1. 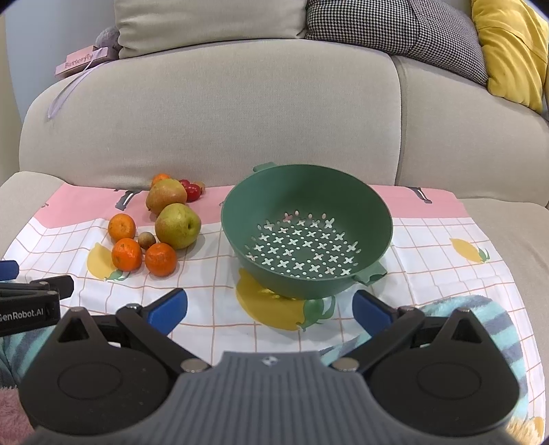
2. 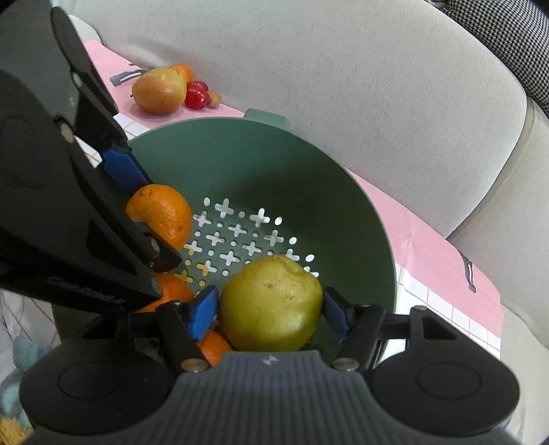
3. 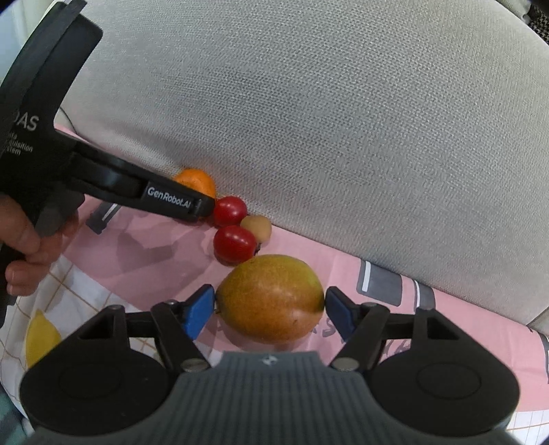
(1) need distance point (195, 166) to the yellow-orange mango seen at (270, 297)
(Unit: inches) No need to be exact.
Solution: 7
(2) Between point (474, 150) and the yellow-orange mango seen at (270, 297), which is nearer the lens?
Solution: yellow-orange mango seen at (270, 297)
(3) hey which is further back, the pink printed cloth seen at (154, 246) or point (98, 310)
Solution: pink printed cloth seen at (154, 246)
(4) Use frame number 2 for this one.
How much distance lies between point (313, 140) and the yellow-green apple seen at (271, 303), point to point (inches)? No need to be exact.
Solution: 10
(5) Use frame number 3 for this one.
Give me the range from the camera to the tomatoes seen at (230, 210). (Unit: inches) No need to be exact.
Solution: 9
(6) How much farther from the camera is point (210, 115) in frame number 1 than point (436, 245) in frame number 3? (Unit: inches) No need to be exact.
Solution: 9
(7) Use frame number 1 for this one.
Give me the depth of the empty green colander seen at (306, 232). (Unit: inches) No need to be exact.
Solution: 15
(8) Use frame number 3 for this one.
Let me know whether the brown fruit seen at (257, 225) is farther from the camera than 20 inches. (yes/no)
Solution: no
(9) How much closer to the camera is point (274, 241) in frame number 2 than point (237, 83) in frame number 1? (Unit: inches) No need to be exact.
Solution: 8
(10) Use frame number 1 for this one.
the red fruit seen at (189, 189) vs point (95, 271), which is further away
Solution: red fruit seen at (189, 189)
